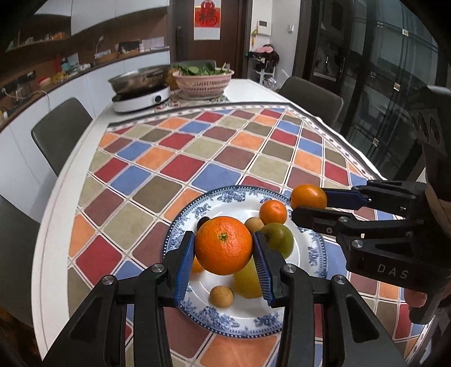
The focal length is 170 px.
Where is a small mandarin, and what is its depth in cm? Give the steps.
Pixel: (272, 211)
Endpoints: (258, 212), (287, 211)
Span in the image = √((287 - 258)² + (212 - 211)²) = 29 px
Real span ≈ 4.0 cm
Distance from the camera = focal length × real span / span in the image = 170 × 4.0 / 29 = 23.4 cm
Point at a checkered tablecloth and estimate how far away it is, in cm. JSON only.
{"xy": [214, 157], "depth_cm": 34.7}
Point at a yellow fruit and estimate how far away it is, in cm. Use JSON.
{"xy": [246, 277], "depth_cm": 15.3}
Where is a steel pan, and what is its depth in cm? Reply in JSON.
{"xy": [140, 87], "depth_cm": 48.3}
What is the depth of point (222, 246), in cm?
9.5
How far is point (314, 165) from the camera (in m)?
0.350
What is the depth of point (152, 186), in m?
0.289
